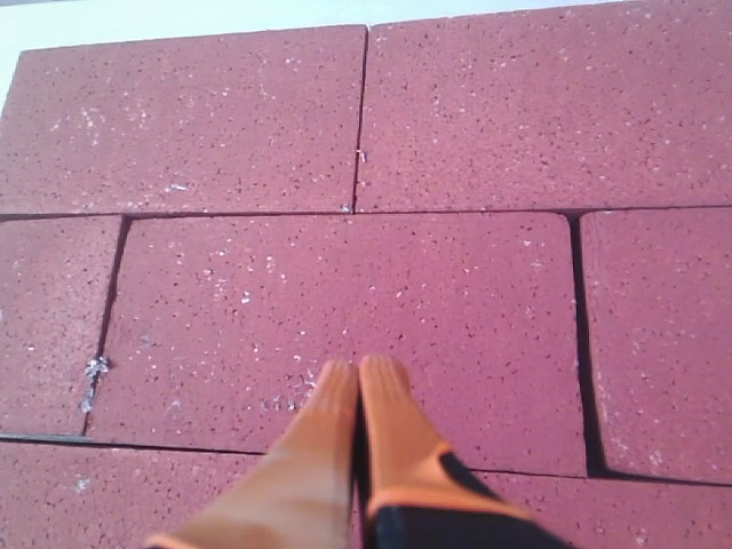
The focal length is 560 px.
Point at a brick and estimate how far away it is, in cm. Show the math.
Position in the image: (657, 265)
Opposite edges: (656, 212), (656, 475)
Size in pixels = 475 - 212 = 263 px
Physical size: about 11.4 cm
Depth = focal length * physical size / size in pixels = 560 * 11.4 / 263 = 24.3 cm
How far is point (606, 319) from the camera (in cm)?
25.2
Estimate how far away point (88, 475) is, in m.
0.279
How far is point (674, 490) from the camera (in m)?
0.226
